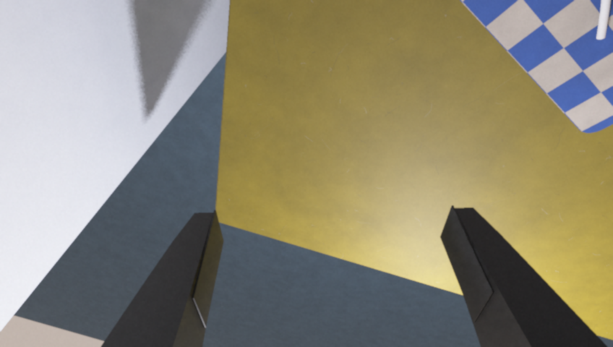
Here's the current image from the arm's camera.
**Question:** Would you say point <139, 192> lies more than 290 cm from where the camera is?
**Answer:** No

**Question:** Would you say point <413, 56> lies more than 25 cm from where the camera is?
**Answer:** Yes

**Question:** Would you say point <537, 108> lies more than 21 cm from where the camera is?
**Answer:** Yes

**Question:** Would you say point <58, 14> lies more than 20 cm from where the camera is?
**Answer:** Yes

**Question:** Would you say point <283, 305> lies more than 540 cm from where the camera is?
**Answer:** No

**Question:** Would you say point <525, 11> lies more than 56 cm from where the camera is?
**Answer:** No

